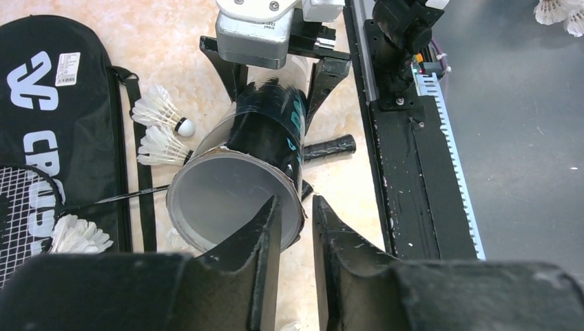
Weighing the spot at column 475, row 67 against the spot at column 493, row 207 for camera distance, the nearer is the spot at column 493, row 207.
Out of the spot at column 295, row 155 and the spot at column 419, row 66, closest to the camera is the spot at column 295, row 155.
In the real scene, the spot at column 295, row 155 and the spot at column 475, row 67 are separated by 53.7cm, point to point.
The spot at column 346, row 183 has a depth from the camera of 45.7cm.
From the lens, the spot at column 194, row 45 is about 53.8cm away.
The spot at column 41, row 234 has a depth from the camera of 38.7cm.
